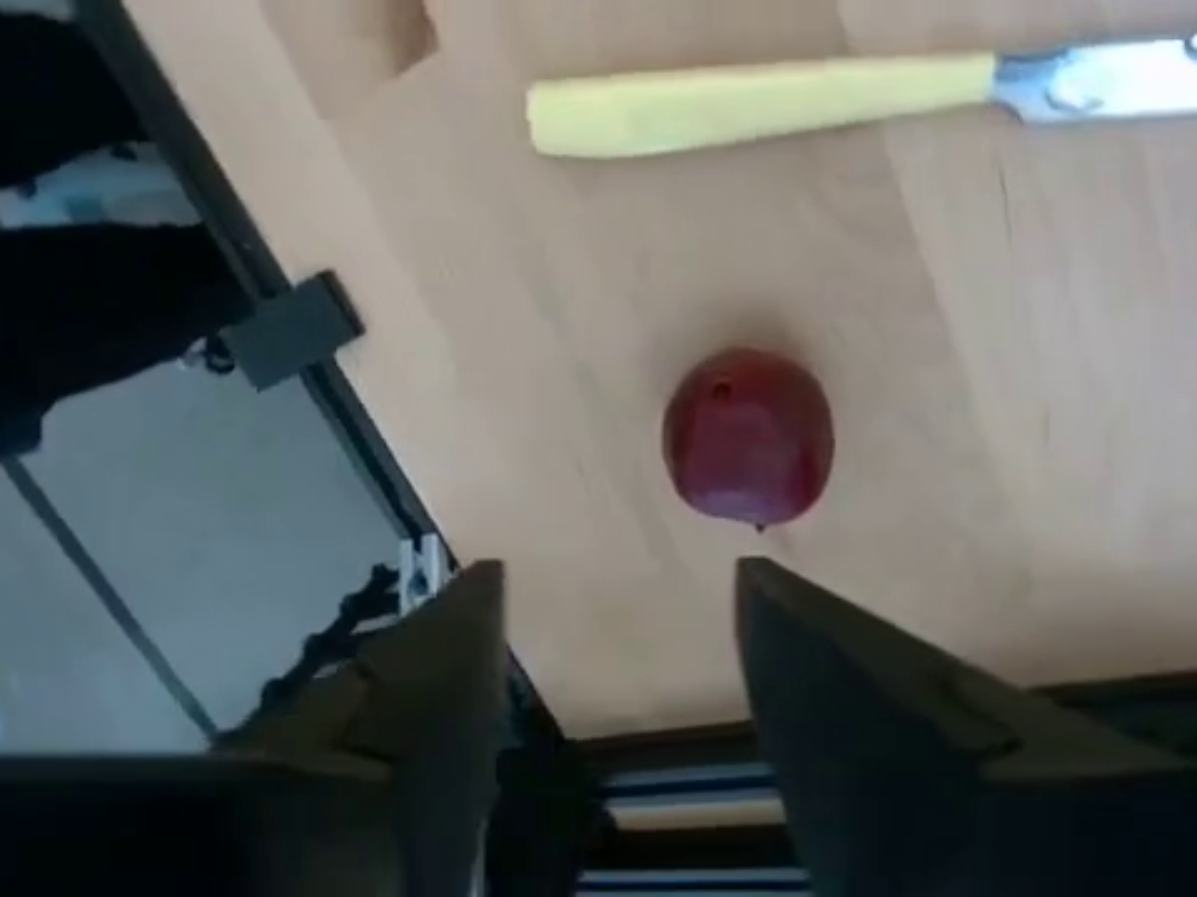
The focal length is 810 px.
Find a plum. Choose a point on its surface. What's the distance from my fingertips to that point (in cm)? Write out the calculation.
Where the fingertips would meet: at (617, 589), depth ≈ 10.9 cm
Plum: at (749, 442), depth ≈ 20.1 cm
Ahead = object depth − fingertip depth = 20.1 − 10.9 = 9.2 cm
Right of the fingertips ≈ 4.2 cm
Down from the fingertips ≈ -2.1 cm
Total distance = √(ahead² + right² + down²) = √(9.2² + 4.2² + (-2.1)²) = 10.3 cm
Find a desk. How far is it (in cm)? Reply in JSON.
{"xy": [1135, 374], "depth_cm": 19.3}
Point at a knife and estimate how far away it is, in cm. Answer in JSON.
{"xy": [811, 103], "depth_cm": 18.2}
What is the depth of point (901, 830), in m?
0.066
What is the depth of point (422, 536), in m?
0.305
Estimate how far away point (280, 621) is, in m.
1.393
